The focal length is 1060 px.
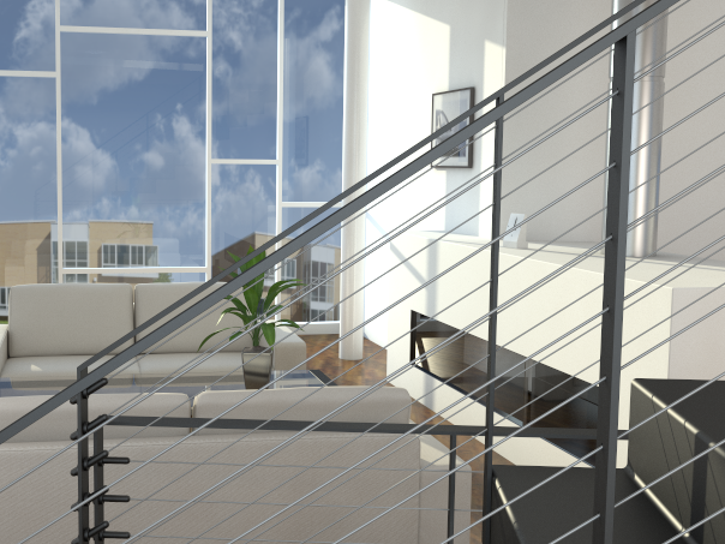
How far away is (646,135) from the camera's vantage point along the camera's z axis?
4.36 metres

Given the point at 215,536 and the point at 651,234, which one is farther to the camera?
the point at 651,234

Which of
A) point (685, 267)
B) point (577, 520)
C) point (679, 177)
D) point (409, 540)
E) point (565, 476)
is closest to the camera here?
point (577, 520)

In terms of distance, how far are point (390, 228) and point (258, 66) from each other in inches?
59.3

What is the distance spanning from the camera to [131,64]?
706 cm

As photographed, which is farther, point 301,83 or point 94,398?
point 301,83

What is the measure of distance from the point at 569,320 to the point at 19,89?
4.43 m

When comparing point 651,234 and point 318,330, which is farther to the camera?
point 318,330

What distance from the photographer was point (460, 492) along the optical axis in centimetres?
309

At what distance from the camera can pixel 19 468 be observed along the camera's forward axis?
8.99 ft

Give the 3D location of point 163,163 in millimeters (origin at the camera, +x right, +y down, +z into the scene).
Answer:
(-1356, -738, 7191)

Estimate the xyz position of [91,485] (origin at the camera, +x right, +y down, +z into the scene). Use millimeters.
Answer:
(-723, 571, 2795)

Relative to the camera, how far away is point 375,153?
7.20 metres

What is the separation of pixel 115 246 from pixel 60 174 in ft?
1.99

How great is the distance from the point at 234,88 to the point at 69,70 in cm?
112

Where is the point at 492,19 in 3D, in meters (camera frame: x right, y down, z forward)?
(0.64, -1.24, 5.31)

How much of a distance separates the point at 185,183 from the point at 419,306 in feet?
8.09

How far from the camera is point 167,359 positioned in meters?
5.19

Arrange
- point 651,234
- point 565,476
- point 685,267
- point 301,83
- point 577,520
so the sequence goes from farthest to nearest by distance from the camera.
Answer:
point 301,83 → point 651,234 → point 685,267 → point 565,476 → point 577,520

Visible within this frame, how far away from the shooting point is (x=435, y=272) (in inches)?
206

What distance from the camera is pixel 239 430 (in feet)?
9.78

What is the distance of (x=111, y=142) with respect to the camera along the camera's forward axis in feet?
23.2

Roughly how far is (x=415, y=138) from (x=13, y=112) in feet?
8.75
